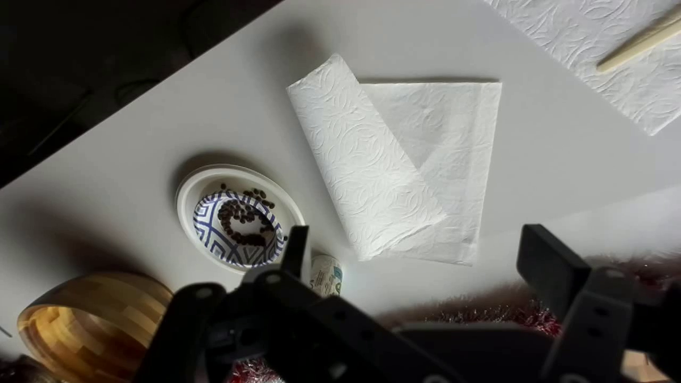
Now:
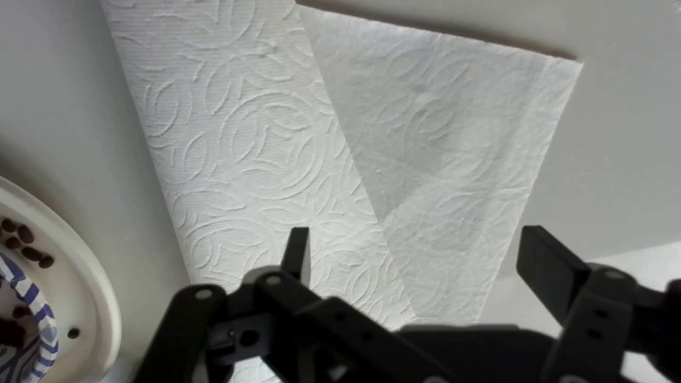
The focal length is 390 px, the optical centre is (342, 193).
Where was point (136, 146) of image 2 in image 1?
[304, 150]
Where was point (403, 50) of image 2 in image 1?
[412, 92]
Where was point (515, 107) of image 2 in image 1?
[472, 107]
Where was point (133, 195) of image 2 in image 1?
[305, 172]
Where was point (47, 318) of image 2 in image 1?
[279, 228]
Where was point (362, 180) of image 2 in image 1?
[404, 151]
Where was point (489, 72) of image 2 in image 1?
[455, 94]
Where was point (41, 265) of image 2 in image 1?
[270, 207]
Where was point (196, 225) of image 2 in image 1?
[334, 182]
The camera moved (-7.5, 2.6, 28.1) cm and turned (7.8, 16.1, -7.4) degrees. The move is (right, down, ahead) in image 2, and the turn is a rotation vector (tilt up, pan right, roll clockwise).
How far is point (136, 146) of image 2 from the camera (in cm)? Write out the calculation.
In image 1: (304, 150)
Lens distortion: small
With the camera's turn undone = (304, 150) rotated by (-7.8, -16.1, 7.4) degrees = (191, 190)
Parallax in x = 191 − 136 = 55 px
Pixels from centre = 191 − 342 = -151 px
Depth = (focal length × move right − pixels from centre × move ahead) / parallax = (390 × (-7.5) − (-151) × 28.1) / 55 = (-2925 − (-4243.1)) / 55 = 1318.1 / 55 = 24.0 cm
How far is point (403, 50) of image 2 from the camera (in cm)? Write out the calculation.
In image 1: (412, 92)
Lens distortion: small
With the camera's turn undone = (412, 92) rotated by (-7.8, -16.1, 7.4) degrees = (310, 151)
Parallax in y = 151 − 50 = 101 px
Pixels from centre = 151 − 193 = -42 px
Depth = (focal length × move down − pixels from centre × move ahead) / parallax = (390 × 2.6 − (-42) × 28.1) / 101 = (1014 − (-1180.2)) / 101 = 2194.2 / 101 = 21.7 cm
